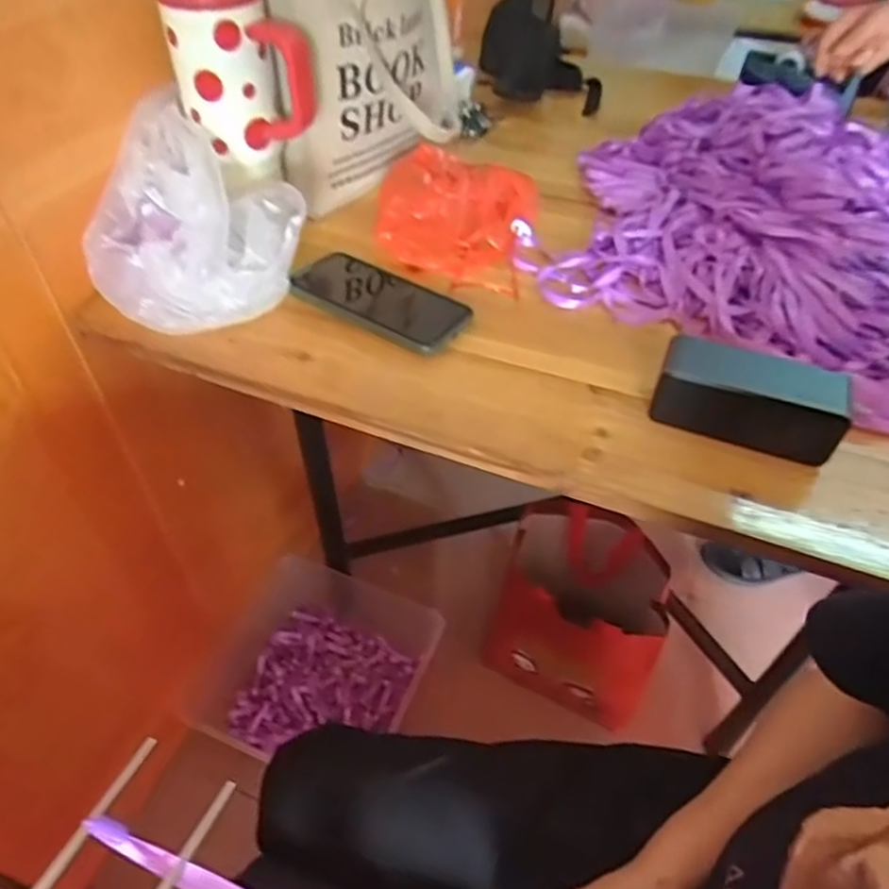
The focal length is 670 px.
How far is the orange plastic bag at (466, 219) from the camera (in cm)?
66.5
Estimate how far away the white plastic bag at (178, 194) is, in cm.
58.1
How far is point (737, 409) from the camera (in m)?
0.463
